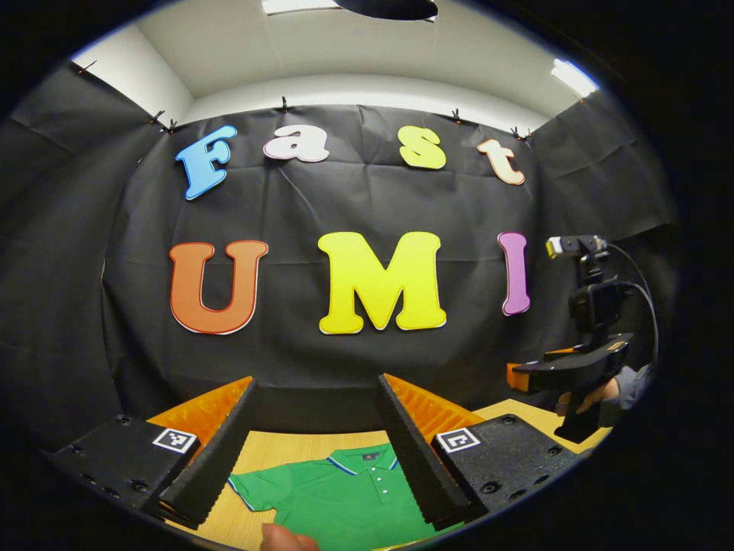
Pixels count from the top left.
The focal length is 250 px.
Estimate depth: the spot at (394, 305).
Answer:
Approximately 61.2cm.
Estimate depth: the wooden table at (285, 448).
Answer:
Approximately 41.7cm.
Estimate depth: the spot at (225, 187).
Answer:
Approximately 67.7cm.
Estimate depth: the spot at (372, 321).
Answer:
Approximately 59.9cm.
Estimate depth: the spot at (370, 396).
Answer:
Approximately 55.3cm.
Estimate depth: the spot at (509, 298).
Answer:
Approximately 63.3cm.
